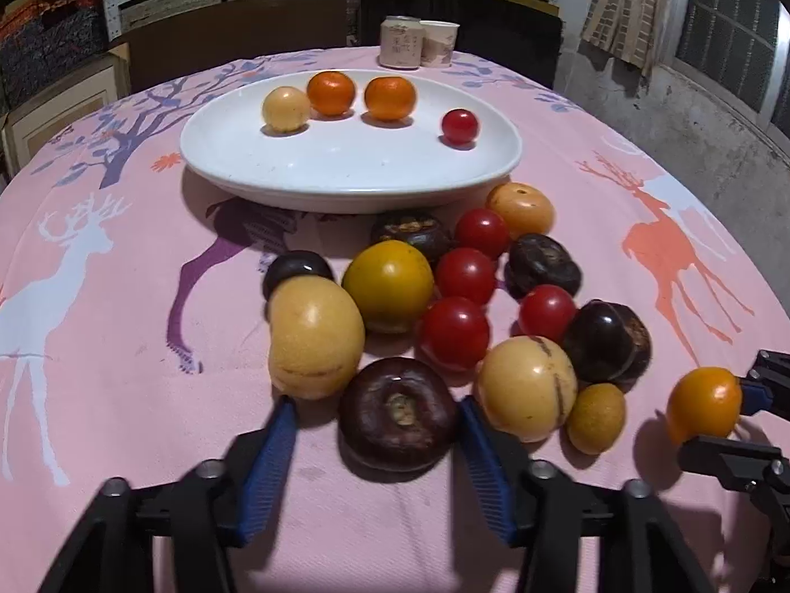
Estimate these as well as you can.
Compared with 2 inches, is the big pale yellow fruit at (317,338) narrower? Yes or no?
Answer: yes
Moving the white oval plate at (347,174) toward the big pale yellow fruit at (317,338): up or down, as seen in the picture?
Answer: down
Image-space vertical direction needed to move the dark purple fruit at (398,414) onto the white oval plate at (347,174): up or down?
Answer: up
